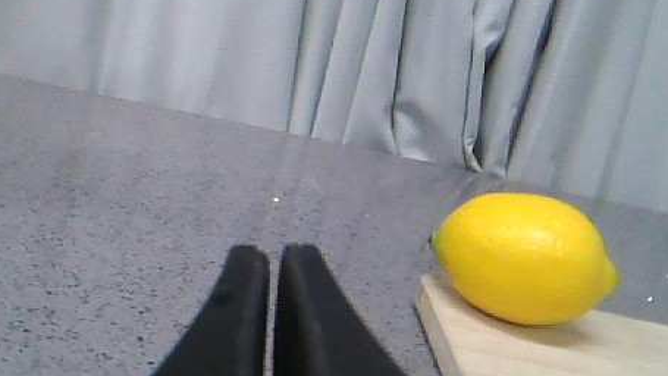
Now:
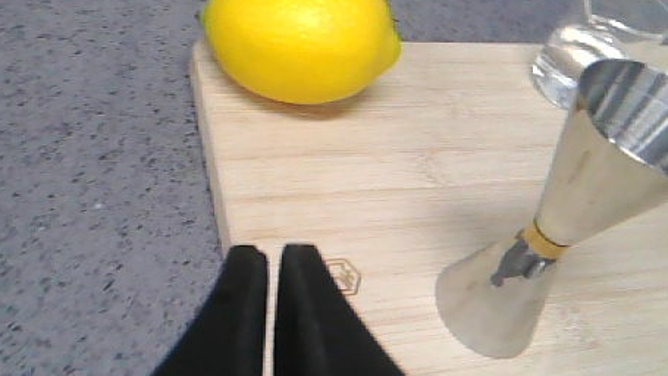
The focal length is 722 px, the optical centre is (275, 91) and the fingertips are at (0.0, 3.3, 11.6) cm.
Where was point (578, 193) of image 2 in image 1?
out of view
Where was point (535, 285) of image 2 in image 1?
out of view
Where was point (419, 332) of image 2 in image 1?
out of view
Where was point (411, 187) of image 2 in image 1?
out of view
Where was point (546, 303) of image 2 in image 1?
out of view
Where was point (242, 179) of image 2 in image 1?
[477, 363]
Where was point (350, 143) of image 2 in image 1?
[576, 365]
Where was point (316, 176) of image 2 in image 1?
out of view
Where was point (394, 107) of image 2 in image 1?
[616, 353]
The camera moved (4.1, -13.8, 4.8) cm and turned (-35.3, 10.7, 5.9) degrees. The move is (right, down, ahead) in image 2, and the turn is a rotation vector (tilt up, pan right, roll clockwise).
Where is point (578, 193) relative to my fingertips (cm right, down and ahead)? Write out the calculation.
In image 1: out of view, so can't triangulate
Depth ≈ 21.8 cm
Right of the camera ≈ 9.0 cm
Down from the camera ≈ 3.1 cm
Offset = (right, down, depth) − fingertips = (9.0, 3.1, 21.8) − (0.0, 3.3, 11.6) = (9.0, -0.2, 10.2) cm
Is that point where the fingertips would close? no
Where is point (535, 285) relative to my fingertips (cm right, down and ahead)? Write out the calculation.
In image 1: out of view, so can't triangulate
Depth ≈ 26.3 cm
Right of the camera = (x − centre x) × depth / focal length = (535 − 275) × 26.3 / 722 = 9.5 cm
Down from the camera = (y − centre y) × depth / focal length = (285 − 91) × 26.3 / 722 = 7.1 cm
Offset = (right, down, depth) − fingertips = (9.5, 7.1, 26.3) − (0.0, 3.3, 11.6) = (9.5, 3.8, 14.7) cm
Is that point where the fingertips would close? no
